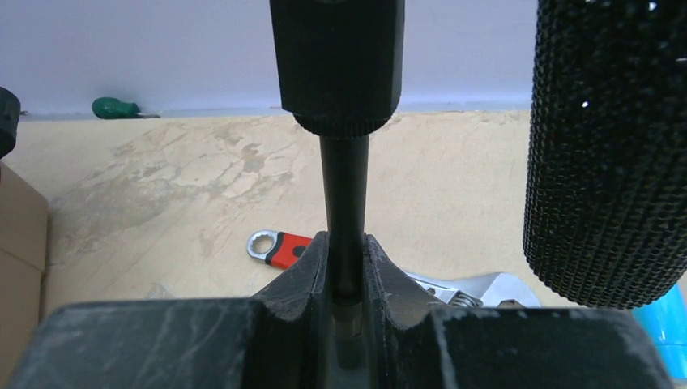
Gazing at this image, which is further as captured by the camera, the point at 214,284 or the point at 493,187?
the point at 493,187

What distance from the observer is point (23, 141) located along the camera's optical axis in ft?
1.566

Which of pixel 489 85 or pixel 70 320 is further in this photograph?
pixel 489 85

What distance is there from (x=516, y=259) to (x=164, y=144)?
422 millimetres

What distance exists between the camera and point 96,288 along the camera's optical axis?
1.078 ft

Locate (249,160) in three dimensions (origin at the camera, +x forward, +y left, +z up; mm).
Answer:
(410, 118, 45)

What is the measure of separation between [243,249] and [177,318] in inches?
12.58

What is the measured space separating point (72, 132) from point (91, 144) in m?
0.051

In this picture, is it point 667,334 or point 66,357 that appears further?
point 667,334

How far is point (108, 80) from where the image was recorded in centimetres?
47.8

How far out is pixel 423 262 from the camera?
1.022ft

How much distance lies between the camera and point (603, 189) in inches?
2.99

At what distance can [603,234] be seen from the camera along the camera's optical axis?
83 millimetres

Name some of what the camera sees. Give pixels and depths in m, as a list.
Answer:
- red-handled wrench [279, 247]: 0.320 m

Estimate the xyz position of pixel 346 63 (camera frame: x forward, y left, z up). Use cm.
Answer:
(6.8, 0.1, 2.6)

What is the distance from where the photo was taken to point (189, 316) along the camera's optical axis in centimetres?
3.4

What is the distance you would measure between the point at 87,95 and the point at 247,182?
31.8cm

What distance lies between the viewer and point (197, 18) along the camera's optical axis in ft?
1.296
